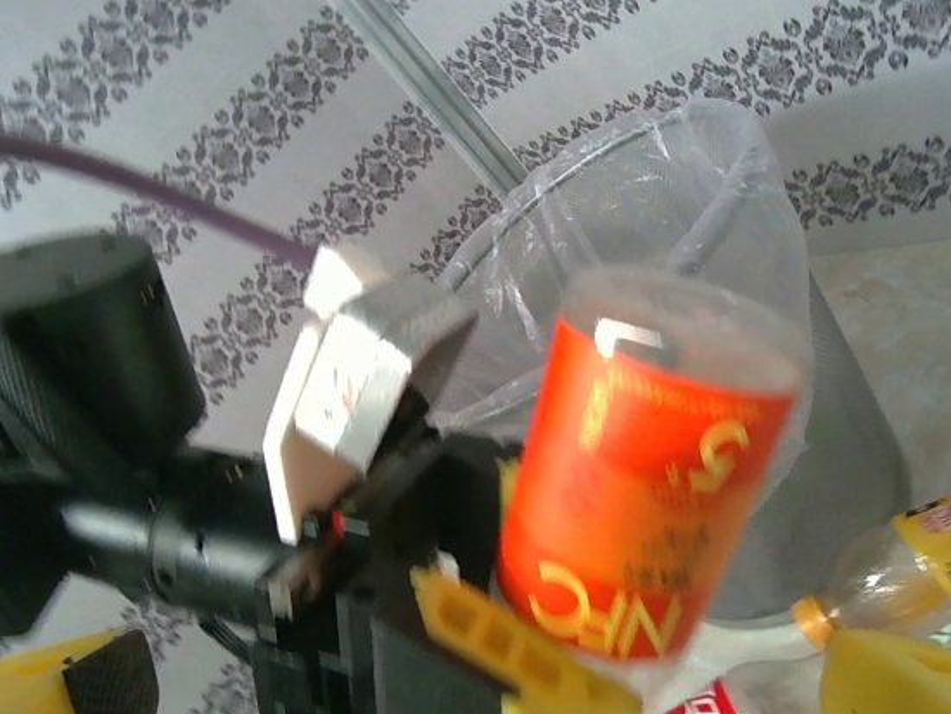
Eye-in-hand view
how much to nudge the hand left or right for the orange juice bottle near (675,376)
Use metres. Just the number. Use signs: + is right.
0.038
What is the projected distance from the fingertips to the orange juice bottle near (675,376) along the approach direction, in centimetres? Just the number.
5.7
